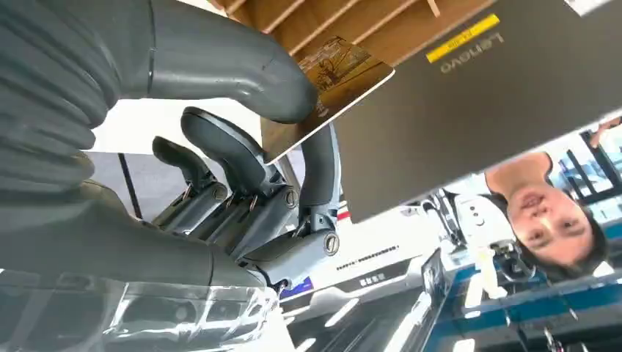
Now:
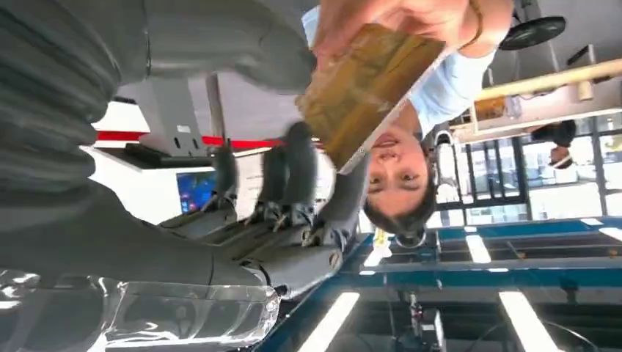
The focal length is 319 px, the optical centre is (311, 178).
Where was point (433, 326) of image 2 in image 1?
out of view
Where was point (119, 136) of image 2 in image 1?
hidden
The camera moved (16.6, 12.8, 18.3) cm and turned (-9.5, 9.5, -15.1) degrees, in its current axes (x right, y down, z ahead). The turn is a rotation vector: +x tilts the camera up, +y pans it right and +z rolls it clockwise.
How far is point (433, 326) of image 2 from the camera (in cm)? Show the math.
Same point in image 1: out of view, so can't triangulate
Depth ≈ 181.2 cm
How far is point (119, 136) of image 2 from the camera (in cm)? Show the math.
Same point in image 1: hidden, so can't triangulate
Depth ≈ 140.6 cm
